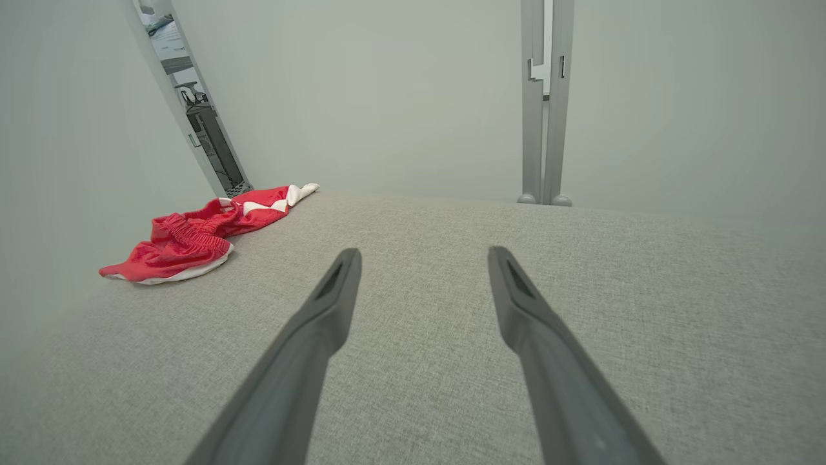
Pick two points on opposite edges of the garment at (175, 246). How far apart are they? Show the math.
Actual size ≈ 28.5 cm
Edge pixels: (99, 272), (288, 210)
Apparent size = √((288 − 99)² + (272 − 210)²) = 199 px
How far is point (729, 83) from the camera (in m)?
0.452
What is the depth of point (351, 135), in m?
0.840
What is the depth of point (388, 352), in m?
0.227
